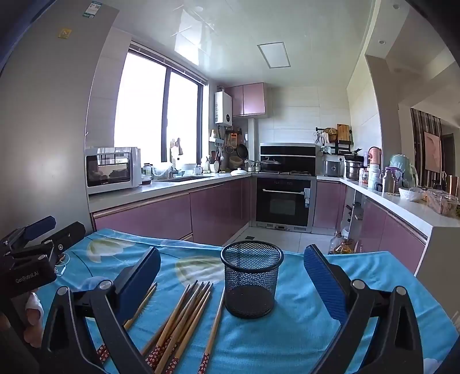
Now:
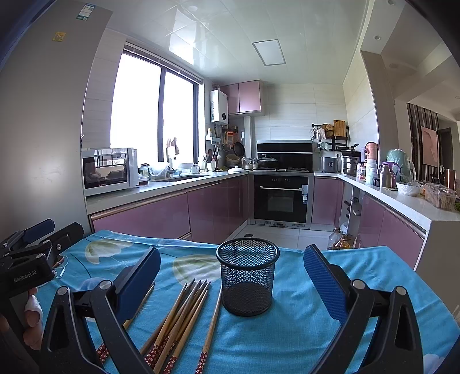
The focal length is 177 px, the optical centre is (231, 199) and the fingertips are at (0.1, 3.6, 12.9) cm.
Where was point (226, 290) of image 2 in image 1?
[229, 292]
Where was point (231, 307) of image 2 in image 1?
[233, 309]
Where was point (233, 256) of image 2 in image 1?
[237, 258]
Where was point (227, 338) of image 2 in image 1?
[229, 340]
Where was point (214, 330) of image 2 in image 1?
[216, 332]
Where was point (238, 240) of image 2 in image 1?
[242, 243]
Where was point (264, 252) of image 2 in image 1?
[268, 255]
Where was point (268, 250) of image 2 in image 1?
[272, 253]
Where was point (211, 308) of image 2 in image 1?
[213, 309]
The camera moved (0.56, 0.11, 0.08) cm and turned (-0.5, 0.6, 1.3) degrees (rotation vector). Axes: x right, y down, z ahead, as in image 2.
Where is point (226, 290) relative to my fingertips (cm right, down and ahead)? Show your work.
Match in image 1: (229, 292)
Lens distortion: too large to triangulate
Estimated depth ≈ 23.3 cm
Right of the camera ≈ -0.6 cm
Down from the camera ≈ 13.3 cm
From the fingertips = (right, down, depth) - fingertips = (-0.6, 13.3, 23.3) - (0.1, 3.6, 12.9) = (-0.7, 9.7, 10.4) cm
Between the fingers? no
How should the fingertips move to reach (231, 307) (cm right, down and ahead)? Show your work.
Match in image 1: (233, 309)
Lens distortion: too large to triangulate
Estimated depth ≈ 23.1 cm
Right of the camera ≈ 0.0 cm
Down from the camera ≈ 16.3 cm
From the fingertips = (right, down, depth) - fingertips = (0.0, 16.3, 23.1) - (0.1, 3.6, 12.9) = (-0.1, 12.7, 10.2) cm
Between the fingers? no
